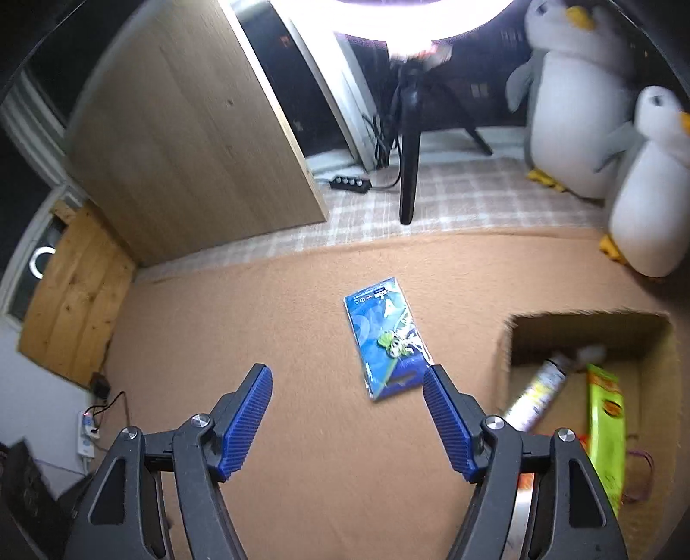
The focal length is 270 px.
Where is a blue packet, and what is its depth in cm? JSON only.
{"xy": [396, 358], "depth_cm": 22.8}
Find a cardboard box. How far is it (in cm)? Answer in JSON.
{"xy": [528, 343], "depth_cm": 17.2}
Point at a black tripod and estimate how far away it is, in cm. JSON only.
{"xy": [415, 82], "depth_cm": 20.7}
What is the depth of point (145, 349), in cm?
40.1
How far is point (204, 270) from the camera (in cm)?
42.9
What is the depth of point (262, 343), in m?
0.300
